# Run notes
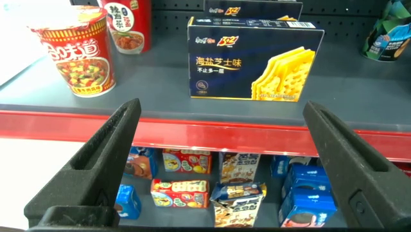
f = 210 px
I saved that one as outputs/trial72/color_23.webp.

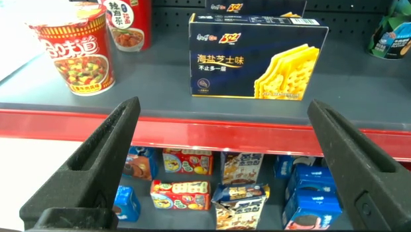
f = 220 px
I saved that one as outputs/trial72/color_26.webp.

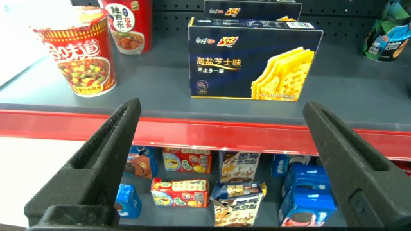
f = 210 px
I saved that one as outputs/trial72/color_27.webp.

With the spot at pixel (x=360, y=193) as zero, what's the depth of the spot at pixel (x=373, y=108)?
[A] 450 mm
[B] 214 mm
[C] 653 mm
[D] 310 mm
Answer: [B]
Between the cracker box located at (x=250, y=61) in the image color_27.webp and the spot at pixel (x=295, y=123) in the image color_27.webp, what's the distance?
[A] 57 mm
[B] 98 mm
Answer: [B]
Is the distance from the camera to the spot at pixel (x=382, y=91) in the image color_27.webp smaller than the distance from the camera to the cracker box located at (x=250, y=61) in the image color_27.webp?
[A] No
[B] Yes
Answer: [A]
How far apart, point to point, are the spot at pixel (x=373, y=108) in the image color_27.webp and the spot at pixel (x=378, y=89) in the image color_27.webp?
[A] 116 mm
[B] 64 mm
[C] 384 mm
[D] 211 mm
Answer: [B]
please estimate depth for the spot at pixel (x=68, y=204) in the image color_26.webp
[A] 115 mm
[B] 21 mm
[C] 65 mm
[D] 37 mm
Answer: [C]
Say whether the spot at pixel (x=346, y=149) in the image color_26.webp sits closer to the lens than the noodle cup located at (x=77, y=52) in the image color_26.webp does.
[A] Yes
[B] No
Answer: [A]
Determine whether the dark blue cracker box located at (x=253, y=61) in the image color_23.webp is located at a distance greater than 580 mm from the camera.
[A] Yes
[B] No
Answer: [B]
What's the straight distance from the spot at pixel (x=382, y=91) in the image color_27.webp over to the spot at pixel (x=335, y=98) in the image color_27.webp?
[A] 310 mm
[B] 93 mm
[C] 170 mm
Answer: [B]
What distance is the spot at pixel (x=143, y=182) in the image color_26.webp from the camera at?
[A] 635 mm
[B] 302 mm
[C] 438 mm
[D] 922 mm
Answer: [A]
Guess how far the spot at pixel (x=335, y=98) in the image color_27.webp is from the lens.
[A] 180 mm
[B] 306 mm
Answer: [B]
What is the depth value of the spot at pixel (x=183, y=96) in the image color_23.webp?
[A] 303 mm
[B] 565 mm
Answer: [A]
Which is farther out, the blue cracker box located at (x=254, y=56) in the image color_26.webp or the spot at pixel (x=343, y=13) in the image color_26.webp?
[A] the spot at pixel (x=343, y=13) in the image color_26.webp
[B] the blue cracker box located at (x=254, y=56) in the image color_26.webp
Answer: [A]
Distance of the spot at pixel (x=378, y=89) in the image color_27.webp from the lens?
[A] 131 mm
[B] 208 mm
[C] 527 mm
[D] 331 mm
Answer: [D]
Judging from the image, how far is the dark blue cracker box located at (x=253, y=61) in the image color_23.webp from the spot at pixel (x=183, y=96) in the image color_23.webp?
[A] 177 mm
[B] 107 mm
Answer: [B]
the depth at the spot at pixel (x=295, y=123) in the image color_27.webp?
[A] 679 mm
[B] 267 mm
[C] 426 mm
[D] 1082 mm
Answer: [B]
